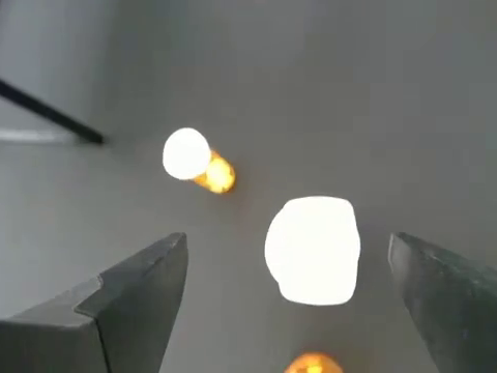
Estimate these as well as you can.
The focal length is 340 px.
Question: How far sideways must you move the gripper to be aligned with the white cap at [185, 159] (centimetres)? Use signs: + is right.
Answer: -5.2

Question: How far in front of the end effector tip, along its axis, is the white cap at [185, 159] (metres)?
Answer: 0.094

